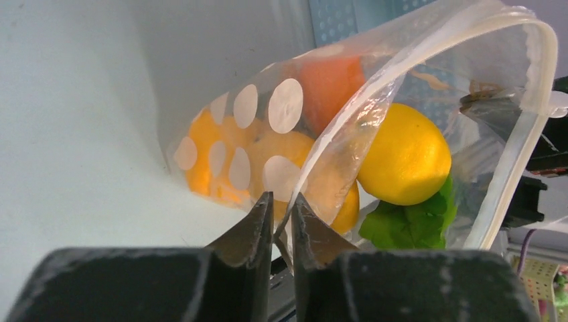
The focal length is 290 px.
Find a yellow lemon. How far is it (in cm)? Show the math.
Position in the image: (407, 162)
Opposite edges: (388, 201), (429, 120)
Apparent size = √((429 − 388)² + (201 − 120)²) = 91 px
Actual size ≈ 5.3 cm
Depth = focal length × actual size ÷ apparent size = 290 × 5.3 ÷ 91 = 16.9 cm
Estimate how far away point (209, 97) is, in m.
0.30
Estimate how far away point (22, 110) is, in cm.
21.7
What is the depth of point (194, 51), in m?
0.29
